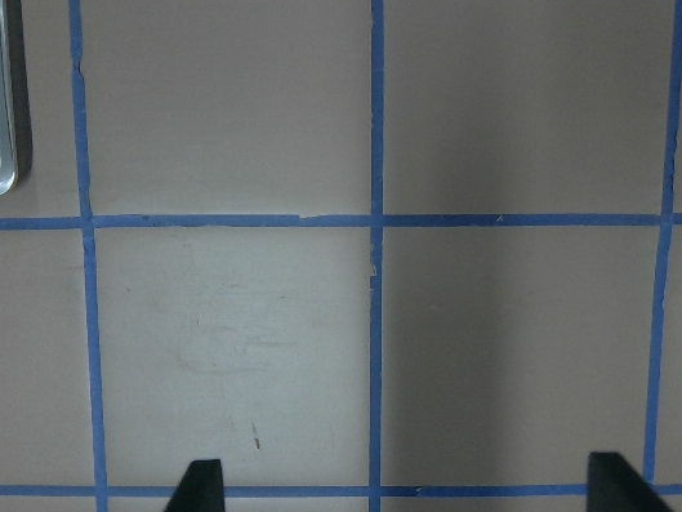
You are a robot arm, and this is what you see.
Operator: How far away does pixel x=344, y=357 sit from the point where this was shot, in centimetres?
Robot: 51.3
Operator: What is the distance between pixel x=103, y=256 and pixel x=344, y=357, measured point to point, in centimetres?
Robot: 22.0
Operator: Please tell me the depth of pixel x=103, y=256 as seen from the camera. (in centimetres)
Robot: 50.6
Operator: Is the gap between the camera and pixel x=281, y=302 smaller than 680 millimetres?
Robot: yes
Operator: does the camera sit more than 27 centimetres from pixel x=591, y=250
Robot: yes
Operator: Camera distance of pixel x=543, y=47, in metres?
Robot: 0.477
